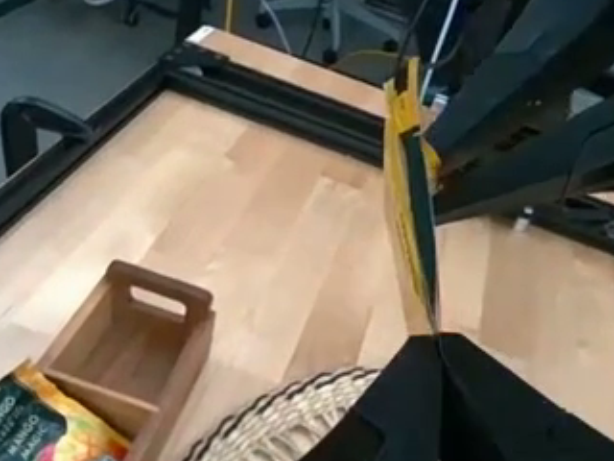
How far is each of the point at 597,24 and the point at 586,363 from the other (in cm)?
44.3

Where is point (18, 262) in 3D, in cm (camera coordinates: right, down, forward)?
(-21.0, 2.4, 47.6)

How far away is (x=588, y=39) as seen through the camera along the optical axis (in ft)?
0.492

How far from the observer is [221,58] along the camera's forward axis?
0.732 m

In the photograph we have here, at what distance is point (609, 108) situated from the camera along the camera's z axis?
0.145 meters

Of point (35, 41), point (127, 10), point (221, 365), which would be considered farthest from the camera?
point (127, 10)

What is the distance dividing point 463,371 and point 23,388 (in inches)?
12.32

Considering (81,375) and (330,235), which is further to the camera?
(330,235)

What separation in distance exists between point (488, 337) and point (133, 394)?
0.950 feet

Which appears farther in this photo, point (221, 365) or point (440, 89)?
point (440, 89)

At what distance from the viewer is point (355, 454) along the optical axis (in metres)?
0.064

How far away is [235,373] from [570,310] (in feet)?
1.069

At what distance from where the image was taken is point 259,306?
494 mm

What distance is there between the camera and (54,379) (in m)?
0.359

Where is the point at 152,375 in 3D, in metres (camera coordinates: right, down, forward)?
(-0.100, 0.096, 0.416)

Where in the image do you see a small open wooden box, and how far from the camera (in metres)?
(129, 339), 0.430 metres

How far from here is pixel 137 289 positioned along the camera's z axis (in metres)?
0.423

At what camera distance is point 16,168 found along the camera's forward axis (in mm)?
586
